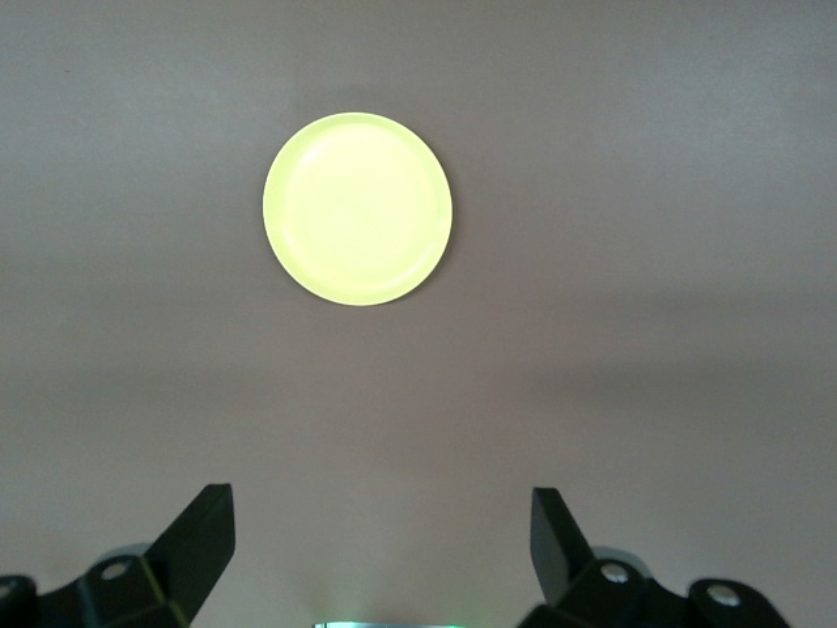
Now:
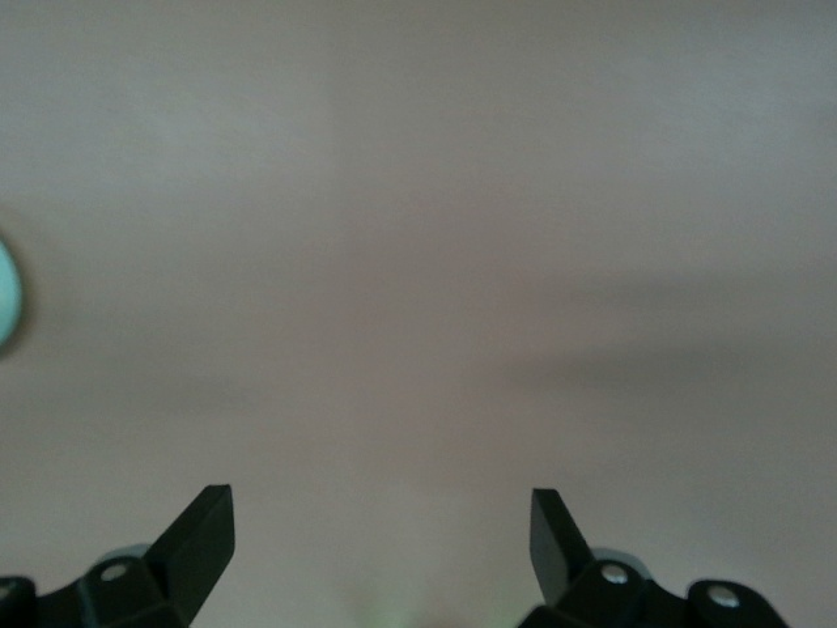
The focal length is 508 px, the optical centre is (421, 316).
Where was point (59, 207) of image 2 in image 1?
[10, 169]
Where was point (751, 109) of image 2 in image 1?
[723, 94]
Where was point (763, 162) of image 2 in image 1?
[734, 151]
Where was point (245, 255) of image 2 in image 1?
[198, 227]
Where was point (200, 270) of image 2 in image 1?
[153, 240]
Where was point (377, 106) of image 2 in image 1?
[335, 77]
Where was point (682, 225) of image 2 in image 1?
[648, 213]
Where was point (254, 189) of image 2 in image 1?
[208, 158]
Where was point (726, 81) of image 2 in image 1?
[698, 64]
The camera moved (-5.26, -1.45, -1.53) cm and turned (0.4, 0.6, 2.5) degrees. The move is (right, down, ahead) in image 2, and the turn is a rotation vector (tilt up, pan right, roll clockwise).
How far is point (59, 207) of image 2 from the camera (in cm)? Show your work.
In image 1: (10, 169)
Lens distortion: small
Without the rotation = (10, 169) rotated by (-0.4, -0.6, -2.5) degrees = (-4, 190)
Parallax in x = -4 - 59 = -63 px
Pixels from centre = -4 - 421 = -425 px
Depth = (focal length * move right - pixels from centre * move ahead) / parallax = (508 * (-5.26) - (-425) * (-1.53)) / (-63) = (-2672.08 - 650.25) / (-63) = -3322.33 / (-63) = 52.7 cm
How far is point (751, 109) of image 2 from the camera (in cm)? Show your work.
In image 1: (723, 94)
Lens distortion: small
Without the rotation = (723, 94) rotated by (-0.4, -0.6, -2.5) degrees = (705, 87)
Parallax in x = 705 - 751 = -46 px
Pixels from centre = 705 - 421 = 284 px
Depth = (focal length * move right - pixels from centre * move ahead) / parallax = (508 * (-5.26) - 284 * (-1.53)) / (-46) = (-2672.08 - (-434.52)) / (-46) = -2237.56 / (-46) = 48.6 cm
